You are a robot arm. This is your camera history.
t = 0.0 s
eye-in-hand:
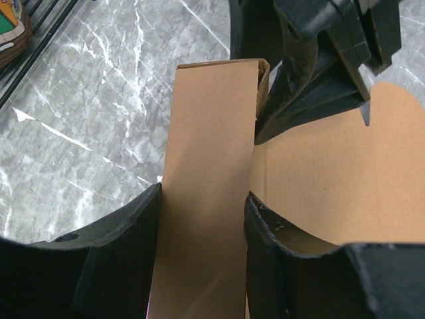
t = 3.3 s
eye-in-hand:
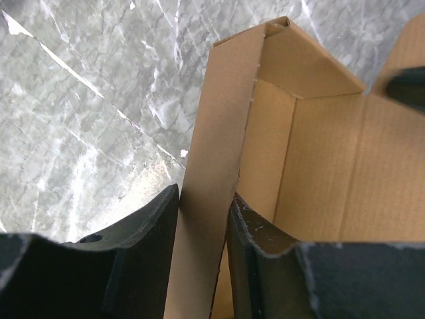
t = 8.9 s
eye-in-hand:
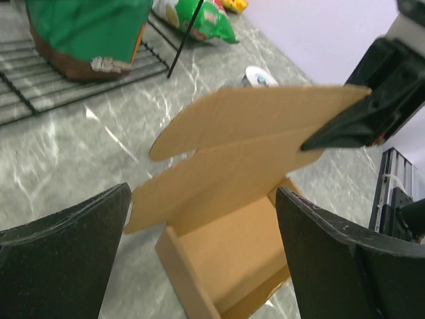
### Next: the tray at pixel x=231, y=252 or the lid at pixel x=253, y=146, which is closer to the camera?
The lid

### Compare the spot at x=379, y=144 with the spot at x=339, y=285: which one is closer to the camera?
The spot at x=339, y=285

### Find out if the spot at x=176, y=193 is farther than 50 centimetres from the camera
No

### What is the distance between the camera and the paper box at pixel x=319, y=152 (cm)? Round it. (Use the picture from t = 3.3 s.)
19 centimetres

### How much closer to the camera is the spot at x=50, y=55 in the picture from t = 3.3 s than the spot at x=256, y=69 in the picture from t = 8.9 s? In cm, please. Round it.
25 centimetres

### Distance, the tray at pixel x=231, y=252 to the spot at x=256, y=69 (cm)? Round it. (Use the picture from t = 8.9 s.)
31 centimetres

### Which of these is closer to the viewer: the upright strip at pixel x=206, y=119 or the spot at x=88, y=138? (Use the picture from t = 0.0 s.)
The upright strip at pixel x=206, y=119

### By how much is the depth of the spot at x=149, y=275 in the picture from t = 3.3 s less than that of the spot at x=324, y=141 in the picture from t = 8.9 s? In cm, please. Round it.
19 centimetres

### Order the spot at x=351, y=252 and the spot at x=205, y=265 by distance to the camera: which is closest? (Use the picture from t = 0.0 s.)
The spot at x=351, y=252

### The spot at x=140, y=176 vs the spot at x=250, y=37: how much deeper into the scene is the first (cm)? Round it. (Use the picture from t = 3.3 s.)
8 centimetres

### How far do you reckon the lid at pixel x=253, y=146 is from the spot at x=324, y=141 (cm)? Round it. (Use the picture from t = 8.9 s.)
10 centimetres

